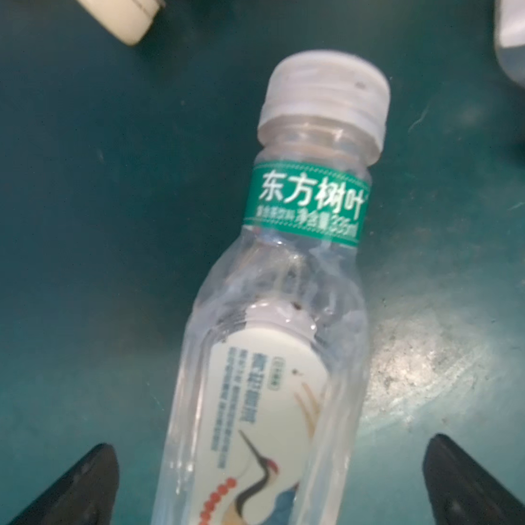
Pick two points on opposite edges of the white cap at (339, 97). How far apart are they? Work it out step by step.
Real span ≈ 3.7 cm
Edges: (268, 83), (388, 108)
Apparent span = √((388 - 268)² + (108 - 83)²) = 123 px
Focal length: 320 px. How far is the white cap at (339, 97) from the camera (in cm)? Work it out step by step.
Depth = focal length · real span / apparent span = 320 · 3.7 / 123 = 9.6 cm
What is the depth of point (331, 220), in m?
0.089
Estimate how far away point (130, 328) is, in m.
0.148
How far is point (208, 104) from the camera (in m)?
0.132
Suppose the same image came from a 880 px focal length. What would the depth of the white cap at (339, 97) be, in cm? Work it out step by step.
Depth = focal length · real span / apparent span = 880 · 3.7 / 123 = 26.5 cm
